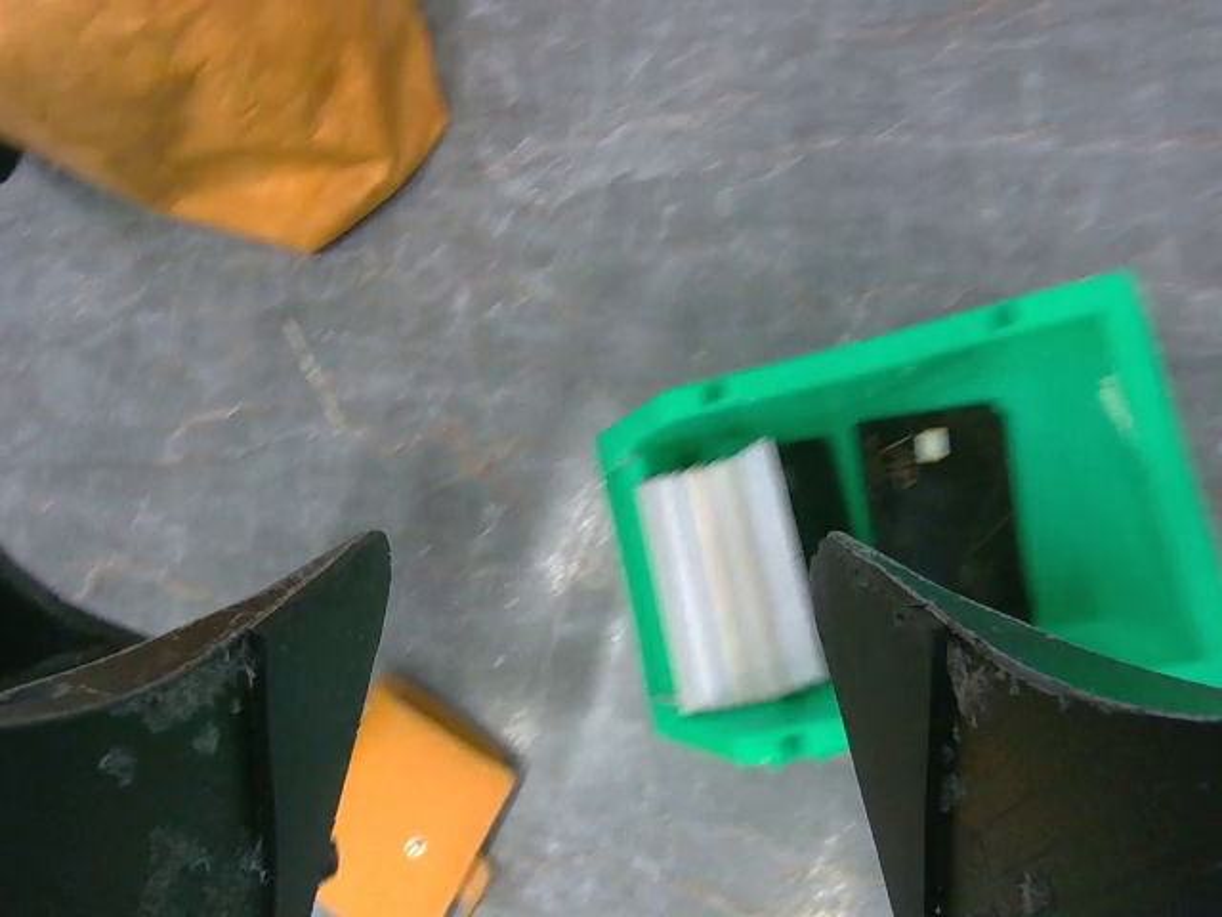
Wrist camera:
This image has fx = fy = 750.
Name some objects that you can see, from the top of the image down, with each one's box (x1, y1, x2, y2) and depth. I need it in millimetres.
- brown cloth: [0, 0, 447, 250], 322 mm
- green plastic bin: [598, 275, 1222, 766], 265 mm
- orange notebook: [319, 680, 517, 917], 331 mm

